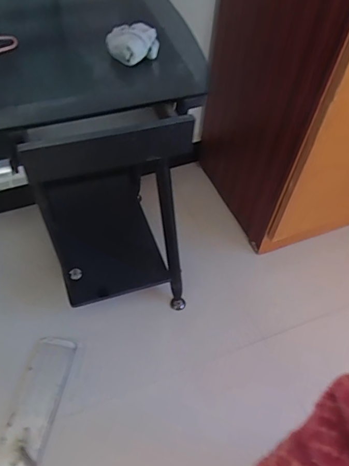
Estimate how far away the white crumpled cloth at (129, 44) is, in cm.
69.2
